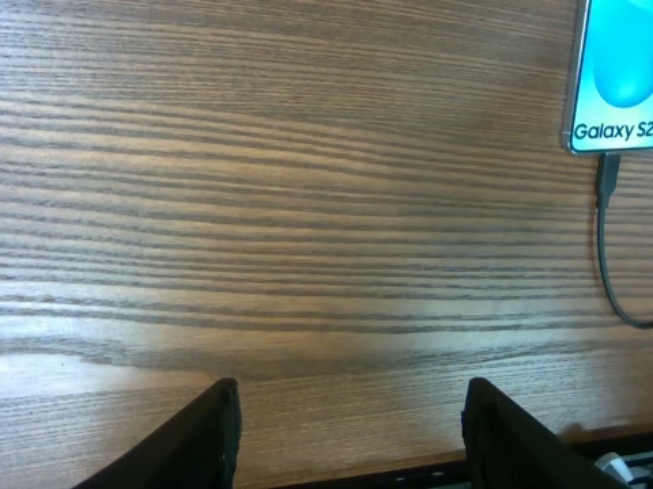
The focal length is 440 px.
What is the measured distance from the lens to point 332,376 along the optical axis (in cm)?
27.1

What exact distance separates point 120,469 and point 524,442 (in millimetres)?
57

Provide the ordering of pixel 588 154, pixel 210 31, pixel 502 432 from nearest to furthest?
pixel 502 432, pixel 210 31, pixel 588 154

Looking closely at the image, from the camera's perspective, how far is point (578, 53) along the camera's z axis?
0.234 m

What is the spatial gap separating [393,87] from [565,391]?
0.849 feet

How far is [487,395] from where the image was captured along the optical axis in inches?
3.18

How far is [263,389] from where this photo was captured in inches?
10.39

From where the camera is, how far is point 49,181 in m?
0.207

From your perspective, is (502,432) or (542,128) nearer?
(502,432)

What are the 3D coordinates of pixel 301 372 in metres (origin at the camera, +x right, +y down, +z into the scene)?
(-0.015, 0.077, 0.266)

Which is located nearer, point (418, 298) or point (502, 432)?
point (502, 432)

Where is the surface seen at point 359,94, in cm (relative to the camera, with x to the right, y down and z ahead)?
(1.7, -7.6, 22.2)

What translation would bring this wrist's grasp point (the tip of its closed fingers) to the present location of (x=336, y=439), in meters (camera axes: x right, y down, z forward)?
(0.001, 0.094, 0.192)

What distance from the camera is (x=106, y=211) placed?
8.49 inches

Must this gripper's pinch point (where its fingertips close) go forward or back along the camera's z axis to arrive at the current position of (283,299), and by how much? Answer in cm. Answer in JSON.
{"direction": "forward", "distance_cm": 15.4}

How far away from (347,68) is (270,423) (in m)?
0.209

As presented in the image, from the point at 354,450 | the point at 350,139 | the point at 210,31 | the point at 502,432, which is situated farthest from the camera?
the point at 354,450

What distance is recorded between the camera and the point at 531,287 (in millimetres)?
281

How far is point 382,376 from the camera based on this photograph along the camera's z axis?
0.279 m

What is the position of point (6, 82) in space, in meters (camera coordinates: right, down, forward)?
(-0.134, -0.068, 0.192)

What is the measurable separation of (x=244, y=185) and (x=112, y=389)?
5.23 inches

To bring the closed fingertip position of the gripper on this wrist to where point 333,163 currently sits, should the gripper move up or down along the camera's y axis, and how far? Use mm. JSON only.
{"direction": "up", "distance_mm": 76}

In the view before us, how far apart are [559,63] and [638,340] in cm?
22.1

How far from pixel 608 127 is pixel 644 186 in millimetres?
61

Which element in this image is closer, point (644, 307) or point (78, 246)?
point (78, 246)

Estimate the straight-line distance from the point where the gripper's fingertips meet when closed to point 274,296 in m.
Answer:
0.155

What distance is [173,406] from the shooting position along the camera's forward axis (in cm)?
25.6
